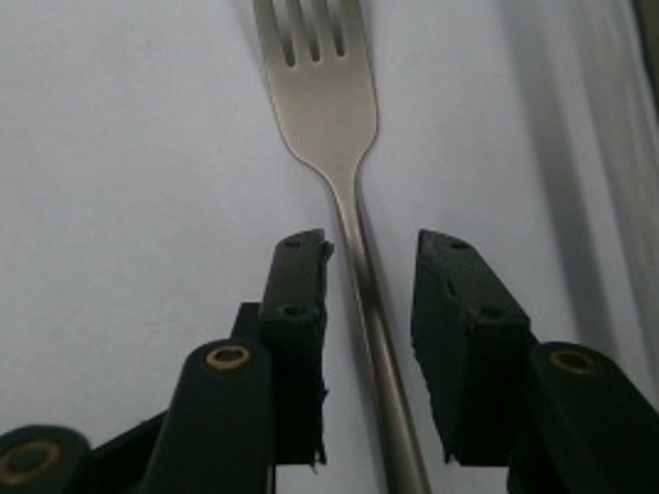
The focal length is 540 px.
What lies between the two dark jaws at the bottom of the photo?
The fork's handle
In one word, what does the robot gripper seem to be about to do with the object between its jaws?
Grasp
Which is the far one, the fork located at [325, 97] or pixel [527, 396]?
The fork located at [325, 97]
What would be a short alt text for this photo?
Black gripper jaws around a metal fork
